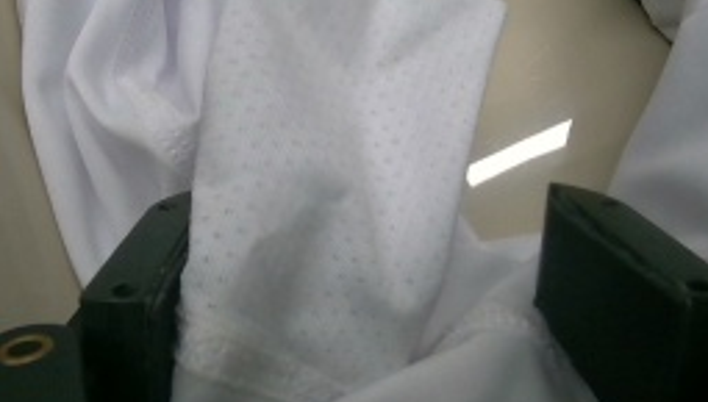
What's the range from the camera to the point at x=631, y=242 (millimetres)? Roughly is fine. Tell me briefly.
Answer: The depth is 81 millimetres.
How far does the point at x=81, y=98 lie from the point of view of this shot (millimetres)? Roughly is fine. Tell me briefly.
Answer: The camera is 110 millimetres from the point at x=81, y=98.
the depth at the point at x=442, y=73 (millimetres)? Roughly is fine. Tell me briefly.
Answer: Maybe 100 millimetres.
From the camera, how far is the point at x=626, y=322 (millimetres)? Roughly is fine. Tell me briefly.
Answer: It's about 79 millimetres away.
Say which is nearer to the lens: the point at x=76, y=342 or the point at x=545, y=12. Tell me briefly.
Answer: The point at x=76, y=342, I think.
